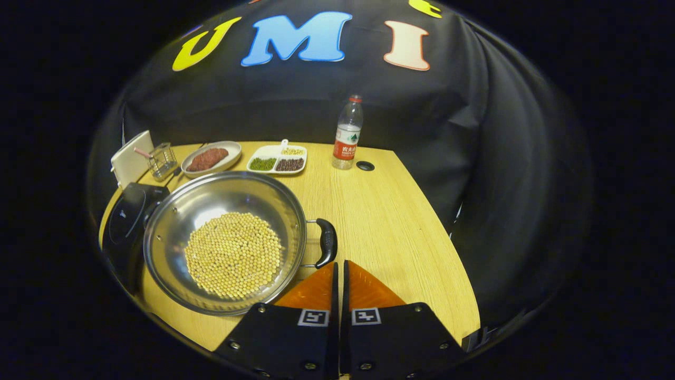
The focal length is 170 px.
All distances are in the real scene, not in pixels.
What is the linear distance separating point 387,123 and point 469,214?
20.17 inches

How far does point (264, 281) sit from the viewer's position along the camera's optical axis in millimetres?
180

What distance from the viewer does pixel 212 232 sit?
224mm

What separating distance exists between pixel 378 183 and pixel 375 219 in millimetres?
137

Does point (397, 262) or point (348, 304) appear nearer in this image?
point (348, 304)

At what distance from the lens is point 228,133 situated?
0.521 metres

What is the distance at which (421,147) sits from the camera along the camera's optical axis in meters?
0.580

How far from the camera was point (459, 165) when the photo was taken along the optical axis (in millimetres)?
548

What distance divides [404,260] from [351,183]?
0.239 m

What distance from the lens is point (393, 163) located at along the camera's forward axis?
20.79 inches

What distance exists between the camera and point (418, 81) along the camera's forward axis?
40.2 cm

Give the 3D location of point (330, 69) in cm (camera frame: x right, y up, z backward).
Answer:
(-2.5, 43.9, -39.2)

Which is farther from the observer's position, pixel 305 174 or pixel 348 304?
pixel 305 174

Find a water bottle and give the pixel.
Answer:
(346, 135)

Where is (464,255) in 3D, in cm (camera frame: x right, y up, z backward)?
(51.5, -28.4, -51.0)

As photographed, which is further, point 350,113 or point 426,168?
point 426,168

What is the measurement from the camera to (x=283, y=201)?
0.807 ft

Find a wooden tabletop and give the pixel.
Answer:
(379, 211)

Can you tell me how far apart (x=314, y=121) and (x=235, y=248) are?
49.0 cm
